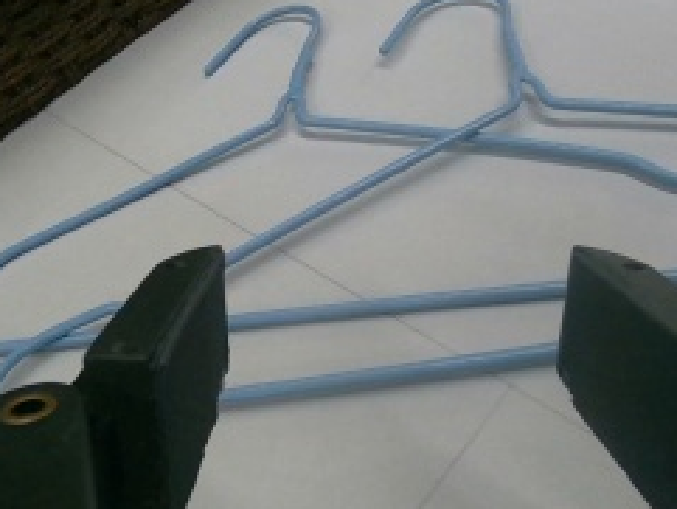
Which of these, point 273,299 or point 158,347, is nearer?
point 158,347

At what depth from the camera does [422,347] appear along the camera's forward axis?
181mm

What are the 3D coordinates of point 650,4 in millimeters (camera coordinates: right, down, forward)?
(131, -105, 256)

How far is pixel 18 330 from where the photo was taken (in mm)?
228

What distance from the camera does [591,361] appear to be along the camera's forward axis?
94 mm

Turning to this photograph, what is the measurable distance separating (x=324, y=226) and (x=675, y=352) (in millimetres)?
157

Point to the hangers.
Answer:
(419, 136)

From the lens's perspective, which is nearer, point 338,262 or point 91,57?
point 338,262

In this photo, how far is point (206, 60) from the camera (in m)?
0.318

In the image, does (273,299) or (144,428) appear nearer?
(144,428)

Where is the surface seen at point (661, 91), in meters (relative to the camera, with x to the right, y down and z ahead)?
(0.118, -0.060, 0.223)

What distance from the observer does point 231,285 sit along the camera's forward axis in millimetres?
215

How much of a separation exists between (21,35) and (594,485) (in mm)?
322

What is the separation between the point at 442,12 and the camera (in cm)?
29.2

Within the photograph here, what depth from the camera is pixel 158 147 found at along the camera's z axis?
10.99 inches

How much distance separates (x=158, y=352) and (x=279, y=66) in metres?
0.248

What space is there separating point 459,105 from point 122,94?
0.582ft

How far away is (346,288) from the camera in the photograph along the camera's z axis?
0.202 metres
